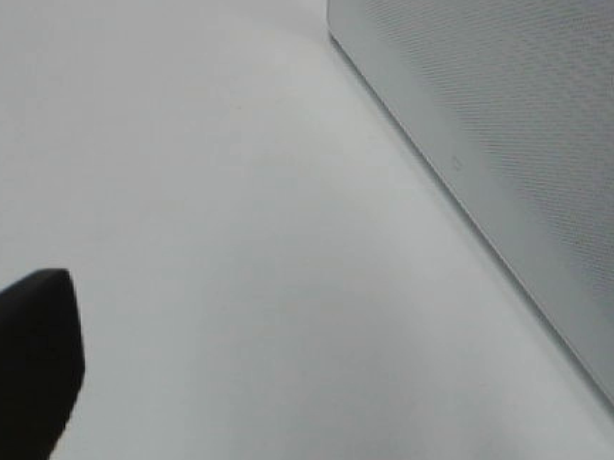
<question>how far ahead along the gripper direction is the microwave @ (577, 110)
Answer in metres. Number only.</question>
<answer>0.19</answer>
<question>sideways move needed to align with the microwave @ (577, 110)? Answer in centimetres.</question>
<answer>right 10</answer>
